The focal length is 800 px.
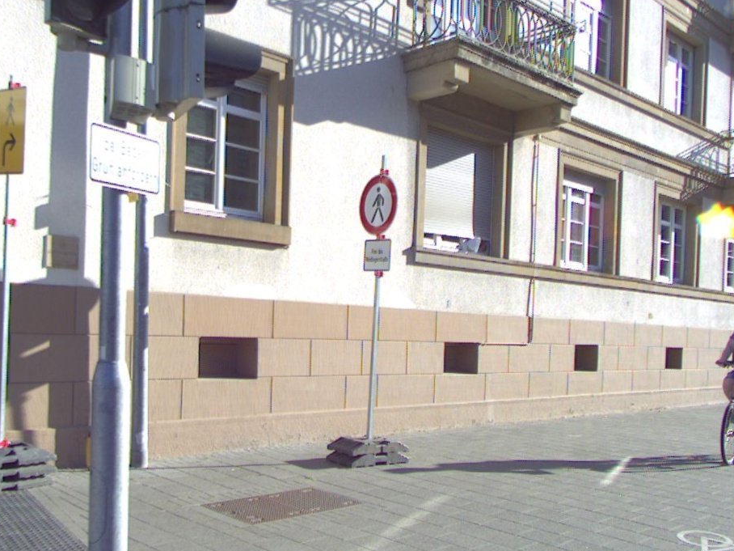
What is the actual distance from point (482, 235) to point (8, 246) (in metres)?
7.58

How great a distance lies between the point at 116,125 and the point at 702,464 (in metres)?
8.15

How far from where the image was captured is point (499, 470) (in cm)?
793

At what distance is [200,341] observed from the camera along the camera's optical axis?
835 centimetres

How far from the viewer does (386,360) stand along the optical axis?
10.2 m

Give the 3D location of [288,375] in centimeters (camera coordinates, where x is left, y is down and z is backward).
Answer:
(88, 107, -892)

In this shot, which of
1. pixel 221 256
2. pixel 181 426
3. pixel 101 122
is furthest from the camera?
pixel 221 256

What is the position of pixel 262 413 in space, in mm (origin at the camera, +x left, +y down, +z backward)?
(1138, 1435, -8607)

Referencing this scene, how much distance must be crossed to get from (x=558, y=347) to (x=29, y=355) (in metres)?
9.03

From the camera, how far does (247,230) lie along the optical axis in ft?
27.7

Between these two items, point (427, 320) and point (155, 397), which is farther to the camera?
point (427, 320)

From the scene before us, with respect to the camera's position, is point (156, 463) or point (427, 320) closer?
point (156, 463)

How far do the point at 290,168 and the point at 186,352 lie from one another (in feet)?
7.87

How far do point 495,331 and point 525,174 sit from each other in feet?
7.85

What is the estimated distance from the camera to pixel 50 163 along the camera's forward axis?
6.85m

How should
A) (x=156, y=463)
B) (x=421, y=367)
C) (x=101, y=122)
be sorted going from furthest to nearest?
(x=421, y=367)
(x=156, y=463)
(x=101, y=122)

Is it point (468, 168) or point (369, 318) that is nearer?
point (369, 318)

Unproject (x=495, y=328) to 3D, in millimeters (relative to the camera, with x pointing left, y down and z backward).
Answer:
(-1816, 762, -12096)

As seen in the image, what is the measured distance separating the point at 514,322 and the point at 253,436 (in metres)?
5.32

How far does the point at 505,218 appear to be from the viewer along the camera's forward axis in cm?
1240

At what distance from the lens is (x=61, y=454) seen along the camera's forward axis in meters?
6.76

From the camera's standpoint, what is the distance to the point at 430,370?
1094 centimetres

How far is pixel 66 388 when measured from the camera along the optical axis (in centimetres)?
684
